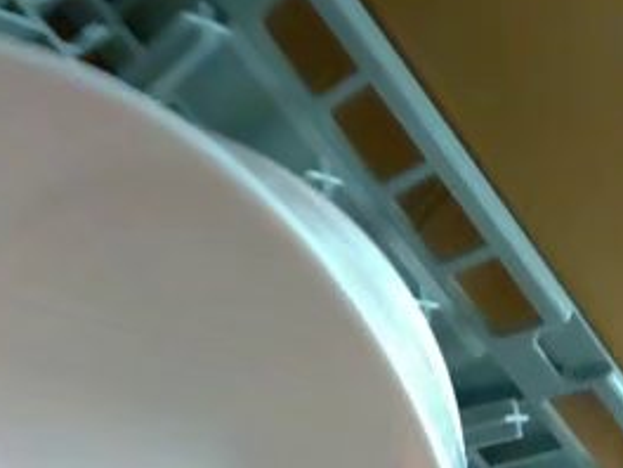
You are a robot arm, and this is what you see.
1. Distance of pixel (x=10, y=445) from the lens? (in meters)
Looks like 0.157 m.
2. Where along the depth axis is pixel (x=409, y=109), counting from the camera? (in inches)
Approximately 10.5 in.
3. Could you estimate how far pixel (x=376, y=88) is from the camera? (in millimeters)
Maybe 271 mm.
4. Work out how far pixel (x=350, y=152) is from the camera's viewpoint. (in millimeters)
About 297 mm.
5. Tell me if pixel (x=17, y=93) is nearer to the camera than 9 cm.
no
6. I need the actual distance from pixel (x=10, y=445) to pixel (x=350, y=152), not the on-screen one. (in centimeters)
It's about 17.2 cm.
